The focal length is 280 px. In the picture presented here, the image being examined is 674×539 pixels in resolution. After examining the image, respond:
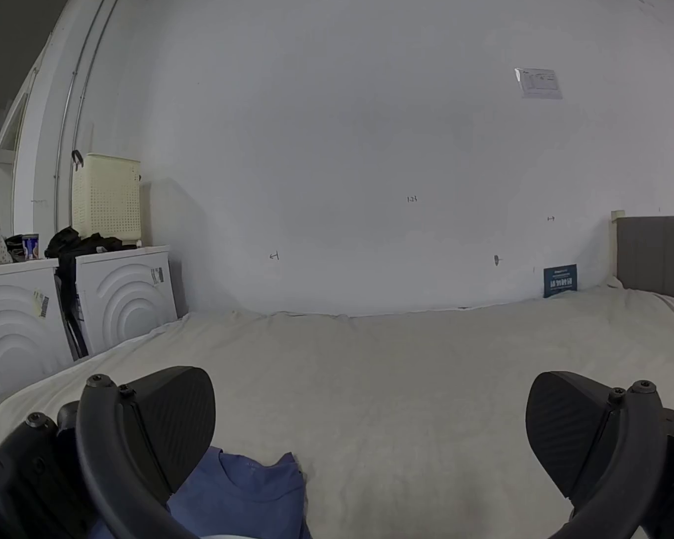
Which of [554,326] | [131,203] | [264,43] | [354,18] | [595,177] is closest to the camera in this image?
[554,326]

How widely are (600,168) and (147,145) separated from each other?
2571 millimetres

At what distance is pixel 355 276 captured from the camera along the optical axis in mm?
1210

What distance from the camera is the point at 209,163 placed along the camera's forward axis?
1.345m

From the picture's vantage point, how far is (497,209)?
3.309 feet

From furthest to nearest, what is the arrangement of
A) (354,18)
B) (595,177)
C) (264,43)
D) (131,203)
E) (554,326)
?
(131,203)
(264,43)
(354,18)
(595,177)
(554,326)

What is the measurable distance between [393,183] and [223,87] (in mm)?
1097

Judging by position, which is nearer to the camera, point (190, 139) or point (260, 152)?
point (260, 152)

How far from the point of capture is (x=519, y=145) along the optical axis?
3.065 ft

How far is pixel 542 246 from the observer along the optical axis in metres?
0.975

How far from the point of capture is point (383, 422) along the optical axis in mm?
465

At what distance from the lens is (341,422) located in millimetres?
481

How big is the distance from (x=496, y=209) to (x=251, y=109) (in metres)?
1.263

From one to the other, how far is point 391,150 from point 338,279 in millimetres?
603

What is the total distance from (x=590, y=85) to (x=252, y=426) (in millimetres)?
1818

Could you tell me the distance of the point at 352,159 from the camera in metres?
1.140

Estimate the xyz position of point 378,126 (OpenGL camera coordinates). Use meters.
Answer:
(0.169, 0.611, -1.085)

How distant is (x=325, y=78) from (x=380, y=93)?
0.927ft

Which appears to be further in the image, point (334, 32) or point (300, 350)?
point (334, 32)

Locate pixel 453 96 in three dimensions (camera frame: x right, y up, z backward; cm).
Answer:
(48.7, 73.8, -97.5)

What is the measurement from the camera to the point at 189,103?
1.342 meters

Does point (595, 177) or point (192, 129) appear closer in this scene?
point (595, 177)

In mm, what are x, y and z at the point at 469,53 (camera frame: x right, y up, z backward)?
(577, 973, -910)
